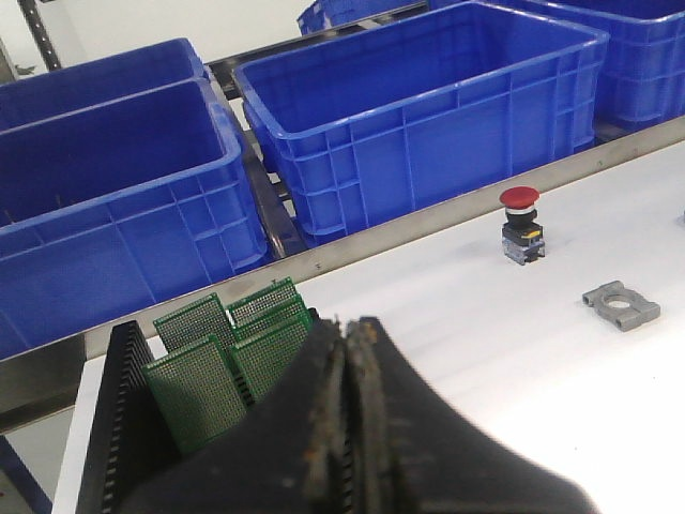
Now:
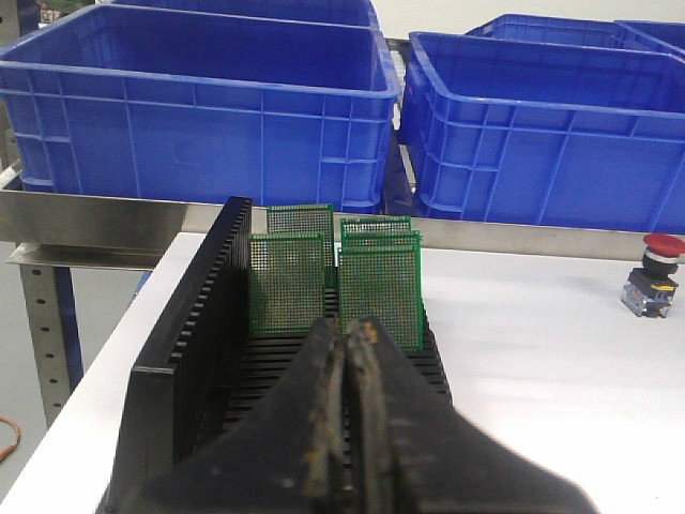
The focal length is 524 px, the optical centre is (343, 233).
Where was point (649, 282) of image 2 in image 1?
[518, 234]
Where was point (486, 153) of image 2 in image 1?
[342, 170]
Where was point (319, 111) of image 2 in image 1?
[170, 199]
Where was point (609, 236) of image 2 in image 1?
[478, 194]
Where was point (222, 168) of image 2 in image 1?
[100, 286]
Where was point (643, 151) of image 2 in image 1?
[474, 114]
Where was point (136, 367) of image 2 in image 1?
out of view
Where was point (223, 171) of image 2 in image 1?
[102, 288]
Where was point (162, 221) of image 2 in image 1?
[62, 358]
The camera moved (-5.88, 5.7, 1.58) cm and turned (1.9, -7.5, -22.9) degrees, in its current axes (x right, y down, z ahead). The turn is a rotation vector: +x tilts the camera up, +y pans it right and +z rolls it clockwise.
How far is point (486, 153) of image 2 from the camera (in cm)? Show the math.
Same point in image 1: (342, 170)
Lens distortion: small
Corrected for the turn = (342, 170) rotated by (-1.9, 7.5, 22.9) degrees = (431, 205)
Shift in x = 431 - 486 = -55 px
Pixels from centre = 431 - 343 = 88 px
Depth = (focal length · move right - pixels from centre · move ahead) / shift = (524 · (-5.88) - 88 · 1.58) / (-55) = (-3081.12 - 139.04) / (-55) = -3220.16 / (-55) = 58.5 cm
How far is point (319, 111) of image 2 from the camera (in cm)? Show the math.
Same point in image 1: (170, 199)
Lens distortion: small
Corrected for the turn = (170, 199) rotated by (-1.9, 7.5, 22.9) degrees = (264, 168)
Shift in y = 168 - 111 = 57 px
Pixels from centre = 168 - 233 = -65 px
Depth = (focal length · move down - pixels from centre · move ahead) / shift = (524 · 5.7 - (-65) · 1.58) / 57 = (2986.8 - (-102.7)) / 57 = 3089.5 / 57 = 54.2 cm
